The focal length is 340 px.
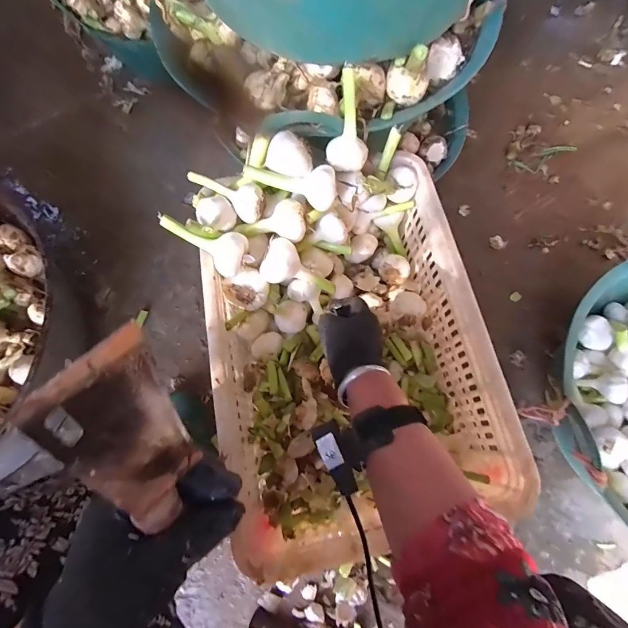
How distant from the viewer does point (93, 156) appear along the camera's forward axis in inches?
37.51

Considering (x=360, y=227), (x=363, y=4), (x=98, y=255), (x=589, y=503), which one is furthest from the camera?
(x=98, y=255)

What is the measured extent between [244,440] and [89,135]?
95.5 centimetres

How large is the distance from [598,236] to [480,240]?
0.302m

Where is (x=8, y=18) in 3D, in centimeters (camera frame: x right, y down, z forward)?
(-91.8, -88.6, 107.3)

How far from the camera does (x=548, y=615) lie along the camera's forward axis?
0.192 meters

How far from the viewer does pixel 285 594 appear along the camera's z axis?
594 mm

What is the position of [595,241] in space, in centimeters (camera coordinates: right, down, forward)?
(69.5, -17.7, 83.6)

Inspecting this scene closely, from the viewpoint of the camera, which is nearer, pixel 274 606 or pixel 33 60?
pixel 274 606

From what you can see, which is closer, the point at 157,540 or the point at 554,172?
the point at 157,540

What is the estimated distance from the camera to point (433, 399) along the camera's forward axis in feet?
1.879

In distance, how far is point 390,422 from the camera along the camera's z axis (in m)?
0.303

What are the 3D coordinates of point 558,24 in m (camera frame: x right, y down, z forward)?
(0.754, -0.889, 1.065)

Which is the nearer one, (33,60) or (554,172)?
(554,172)

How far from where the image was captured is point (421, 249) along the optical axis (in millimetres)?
573

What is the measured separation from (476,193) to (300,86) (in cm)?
56.1

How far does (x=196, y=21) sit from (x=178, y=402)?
0.635m

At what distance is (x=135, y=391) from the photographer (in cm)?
14.3

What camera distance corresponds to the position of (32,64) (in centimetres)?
113.9

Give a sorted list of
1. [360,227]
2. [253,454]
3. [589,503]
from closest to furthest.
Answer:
[253,454]
[360,227]
[589,503]

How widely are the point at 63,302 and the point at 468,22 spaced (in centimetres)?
92.0

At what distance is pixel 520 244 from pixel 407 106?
0.507 meters

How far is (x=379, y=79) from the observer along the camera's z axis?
1.610ft
